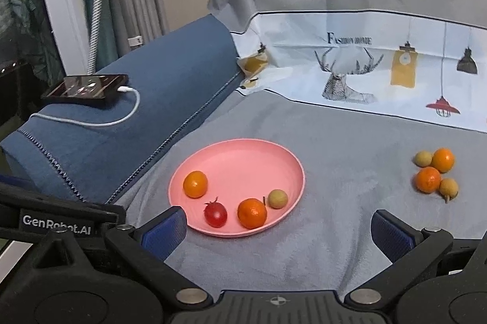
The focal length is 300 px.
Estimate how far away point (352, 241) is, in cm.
33.8
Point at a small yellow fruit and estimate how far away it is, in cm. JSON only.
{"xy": [423, 157], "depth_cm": 43.1}
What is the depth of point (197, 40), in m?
0.598
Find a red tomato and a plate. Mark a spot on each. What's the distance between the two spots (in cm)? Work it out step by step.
Red tomato: pixel (215, 212), depth: about 36.1 cm
Plate: pixel (241, 170), depth: about 45.2 cm
Offset in the image plane: about 5.1 cm
Depth offset = 45.2 - 36.1 = 9.1 cm
Total distance = sqrt(offset in the image plane^2 + depth offset^2) = sqrt(5.1^2 + 9.1^2) = 10.4 cm
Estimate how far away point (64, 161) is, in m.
0.298
